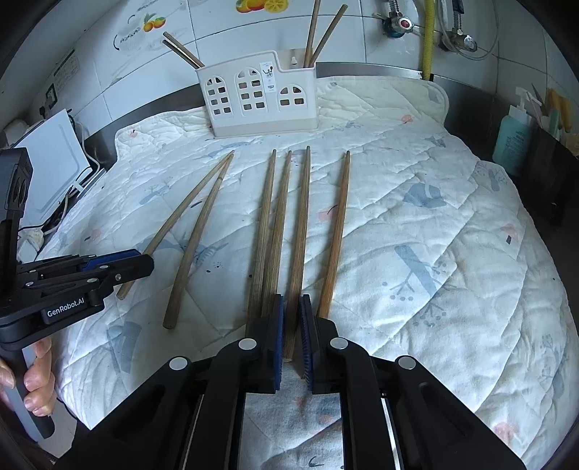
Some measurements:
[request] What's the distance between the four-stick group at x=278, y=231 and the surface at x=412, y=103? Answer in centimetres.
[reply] About 38.3 cm.
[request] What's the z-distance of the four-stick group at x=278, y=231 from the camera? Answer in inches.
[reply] About 6.5 in.
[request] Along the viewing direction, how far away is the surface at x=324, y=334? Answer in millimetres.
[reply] About 87 mm.
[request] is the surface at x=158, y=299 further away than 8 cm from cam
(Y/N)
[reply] Y.
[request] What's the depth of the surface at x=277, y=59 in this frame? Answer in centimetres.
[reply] About 23.5 cm.
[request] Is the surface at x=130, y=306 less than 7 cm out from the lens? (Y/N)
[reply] N.
